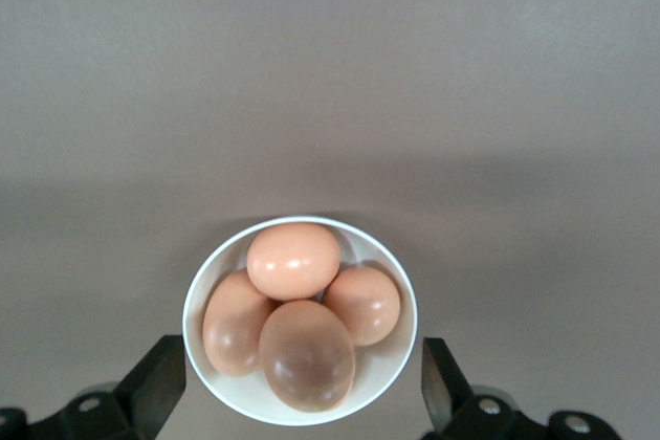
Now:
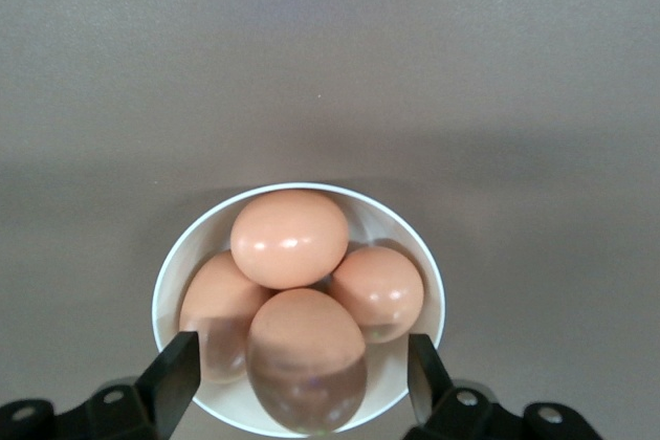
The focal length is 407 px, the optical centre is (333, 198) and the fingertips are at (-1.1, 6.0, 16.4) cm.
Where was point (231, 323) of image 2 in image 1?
[245, 328]
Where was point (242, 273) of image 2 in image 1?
[255, 288]
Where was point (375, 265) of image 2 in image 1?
[361, 282]
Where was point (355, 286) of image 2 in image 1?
[345, 299]
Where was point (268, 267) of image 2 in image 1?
[276, 283]
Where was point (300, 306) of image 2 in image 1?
[301, 314]
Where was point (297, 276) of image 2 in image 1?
[298, 290]
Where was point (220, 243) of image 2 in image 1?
[235, 264]
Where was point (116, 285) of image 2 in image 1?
[147, 298]
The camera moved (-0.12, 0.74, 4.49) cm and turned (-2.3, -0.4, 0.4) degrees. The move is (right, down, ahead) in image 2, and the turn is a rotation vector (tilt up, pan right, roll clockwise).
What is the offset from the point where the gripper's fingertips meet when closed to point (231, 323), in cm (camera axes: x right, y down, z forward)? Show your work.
In image 1: (245, 328)
Lens distortion: small
Without the rotation = (245, 328) rotated by (2.3, 0.4, -0.4) degrees = (250, 311)
Parallax in x = 250 - 231 = 19 px
Pixels from centre = 250 - 333 = -83 px
Depth = (focal length * move right - pixels from centre * move ahead) / parallax = (407 * (-0.12) - (-83) * 4.49) / 19 = (-48.84 - (-372.67)) / 19 = 323.83 / 19 = 17.0 cm
Right of the camera = (x - centre x) * depth / focal length = (231 - 333) * 17.0 / 407 = -4.3 cm
Down from the camera = (y - centre y) * depth / focal length = (323 - 198) * 17.0 / 407 = 5.2 cm
Offset = (right, down, depth) - fingertips = (-4.3, 5.2, 17.0) - (-1.1, 6.0, 16.4) = (-3.2, -0.8, 0.6) cm
Is that point where the fingertips would close? maybe
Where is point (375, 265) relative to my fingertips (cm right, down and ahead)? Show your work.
In image 1: (361, 282)
Lens distortion: small
Without the rotation = (361, 282) rotated by (2.3, 0.4, -0.4) degrees = (364, 265)
Parallax in x = 364 - 375 = -11 px
Pixels from centre = 364 - 333 = 31 px
Depth = (focal length * move right - pixels from centre * move ahead) / parallax = (407 * (-0.12) - 31 * 4.49) / (-11) = (-48.84 - 139.19) / (-11) = -188.03 / (-11) = 17.1 cm
Right of the camera = (x - centre x) * depth / focal length = (375 - 333) * 17.1 / 407 = 1.8 cm
Down from the camera = (y - centre y) * depth / focal length = (265 - 198) * 17.1 / 407 = 2.8 cm
Offset = (right, down, depth) - fingertips = (1.8, 2.8, 17.1) - (-1.1, 6.0, 16.4) = (2.9, -3.2, 0.7) cm
Is that point where the fingertips would close? no
